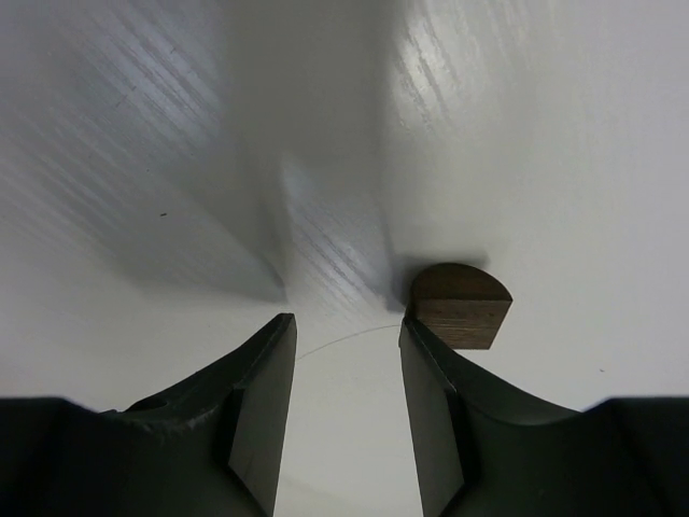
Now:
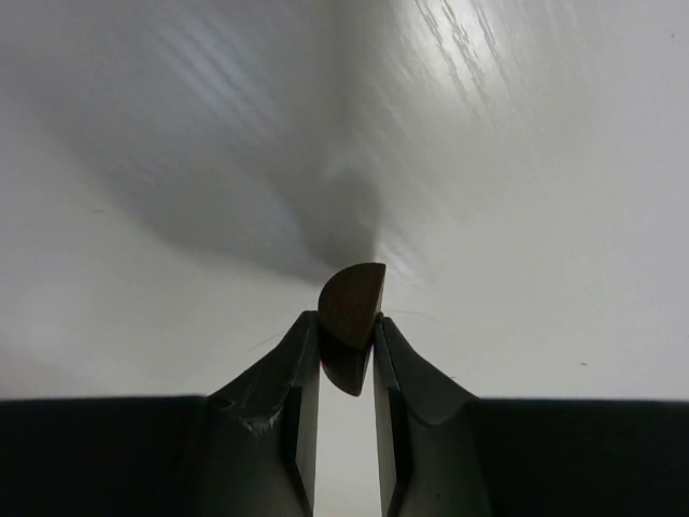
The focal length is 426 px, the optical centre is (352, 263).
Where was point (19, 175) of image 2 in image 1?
[78, 169]
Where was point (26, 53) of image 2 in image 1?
[126, 30]
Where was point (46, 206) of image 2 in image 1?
[100, 205]
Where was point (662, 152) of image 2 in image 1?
out of view
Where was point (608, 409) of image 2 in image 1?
on the gripper
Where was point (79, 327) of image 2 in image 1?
[101, 343]
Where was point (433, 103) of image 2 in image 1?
[542, 112]
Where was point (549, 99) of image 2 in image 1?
[648, 113]
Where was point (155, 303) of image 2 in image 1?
[197, 314]
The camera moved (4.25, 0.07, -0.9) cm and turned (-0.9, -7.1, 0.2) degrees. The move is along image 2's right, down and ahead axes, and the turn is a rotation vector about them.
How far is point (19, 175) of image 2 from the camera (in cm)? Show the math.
Match in image 1: (78, 169)
Lens distortion: small
With the camera's turn undone = (78, 169) rotated by (0.9, 7.1, -0.2) degrees = (146, 169)
Shift in x = 146 - 19 = 127 px
Pixels from centre = 146 - 352 = -206 px
Depth = (focal length × move right - pixels from centre × move ahead) / shift = (426 × 4.25 - (-206) × (-0.9)) / 127 = (1810.5 - 185.4) / 127 = 1625.1 / 127 = 12.8 cm
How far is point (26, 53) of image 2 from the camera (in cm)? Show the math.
Match in image 1: (126, 30)
Lens distortion: small
With the camera's turn undone = (126, 30) rotated by (0.9, 7.1, -0.2) degrees = (187, 35)
Shift in x = 187 - 26 = 161 px
Pixels from centre = 187 - 352 = -165 px
Depth = (focal length × move right - pixels from centre × move ahead) / shift = (426 × 4.25 - (-165) × (-0.9)) / 161 = (1810.5 - 148.5) / 161 = 1662 / 161 = 10.3 cm
